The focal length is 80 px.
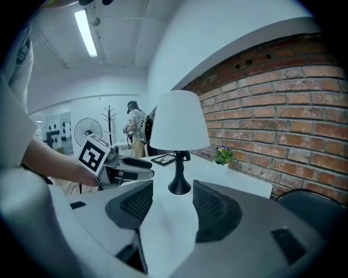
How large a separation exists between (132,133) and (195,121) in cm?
123.7

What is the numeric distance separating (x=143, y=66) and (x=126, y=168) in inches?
126.02

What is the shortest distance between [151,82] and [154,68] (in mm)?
343

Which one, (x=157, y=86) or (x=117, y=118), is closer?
(x=157, y=86)

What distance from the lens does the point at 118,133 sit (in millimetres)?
1985

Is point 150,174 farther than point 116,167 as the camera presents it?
Yes

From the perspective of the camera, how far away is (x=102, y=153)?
138 millimetres

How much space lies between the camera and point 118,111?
196.2 cm

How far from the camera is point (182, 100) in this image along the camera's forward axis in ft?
0.71

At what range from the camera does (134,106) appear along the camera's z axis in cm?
119.7

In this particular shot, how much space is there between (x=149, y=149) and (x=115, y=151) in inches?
44.54

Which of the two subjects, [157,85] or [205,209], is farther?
[157,85]

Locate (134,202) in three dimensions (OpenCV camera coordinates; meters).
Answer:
(-0.039, 0.063, 0.067)

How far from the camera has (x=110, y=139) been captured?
73.24 inches

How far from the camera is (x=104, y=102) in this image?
1771 mm

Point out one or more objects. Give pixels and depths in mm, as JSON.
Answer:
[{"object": "lamp", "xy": [178, 128], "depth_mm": 212}]

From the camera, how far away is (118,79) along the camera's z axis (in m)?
1.84

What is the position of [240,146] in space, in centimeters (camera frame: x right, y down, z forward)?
(37.5, 3.5, 38.6)
